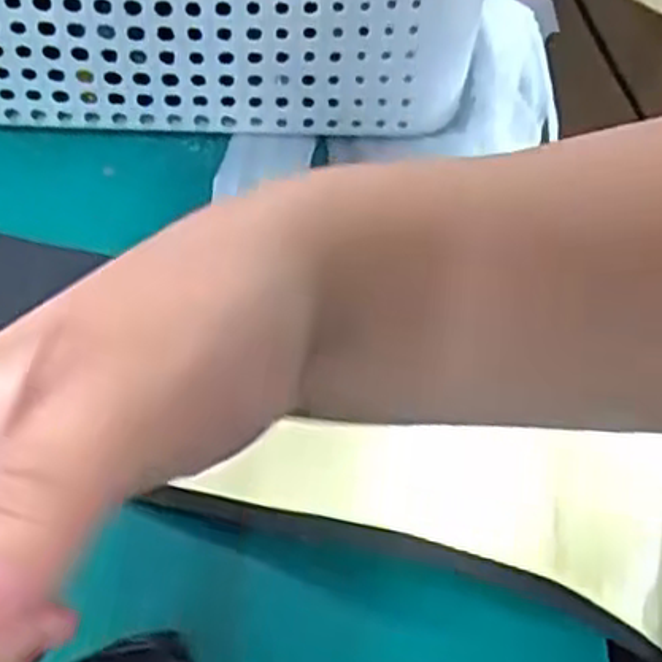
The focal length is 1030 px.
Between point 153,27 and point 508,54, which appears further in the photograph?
point 508,54

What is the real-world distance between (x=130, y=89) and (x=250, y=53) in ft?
0.20

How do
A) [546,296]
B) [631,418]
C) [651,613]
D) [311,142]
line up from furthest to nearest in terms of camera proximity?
[311,142] → [651,613] → [631,418] → [546,296]

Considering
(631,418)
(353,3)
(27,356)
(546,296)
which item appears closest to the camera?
(27,356)

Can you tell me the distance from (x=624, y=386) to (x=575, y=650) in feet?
0.26

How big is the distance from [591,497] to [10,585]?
0.822 feet

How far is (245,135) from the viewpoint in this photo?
1.583 ft

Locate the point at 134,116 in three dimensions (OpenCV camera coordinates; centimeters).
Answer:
(-9.2, -10.0, 47.3)

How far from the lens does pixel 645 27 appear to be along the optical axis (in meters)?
1.36

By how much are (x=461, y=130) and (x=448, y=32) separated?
0.05 m

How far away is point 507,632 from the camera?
0.32 m

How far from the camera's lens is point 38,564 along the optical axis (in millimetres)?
142

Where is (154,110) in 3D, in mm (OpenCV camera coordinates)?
(-82, -102, 469)

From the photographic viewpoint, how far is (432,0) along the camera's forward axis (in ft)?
1.43

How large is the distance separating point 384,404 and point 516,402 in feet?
0.15

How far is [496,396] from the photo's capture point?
271 mm

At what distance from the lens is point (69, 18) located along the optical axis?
426 mm

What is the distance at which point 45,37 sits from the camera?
1.428 ft

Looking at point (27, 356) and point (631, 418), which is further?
point (631, 418)

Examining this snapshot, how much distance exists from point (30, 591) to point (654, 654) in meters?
0.24

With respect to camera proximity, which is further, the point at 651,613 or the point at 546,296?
the point at 651,613

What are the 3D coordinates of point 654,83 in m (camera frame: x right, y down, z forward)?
(0.414, -0.319, 1.350)

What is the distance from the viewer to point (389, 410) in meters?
0.25
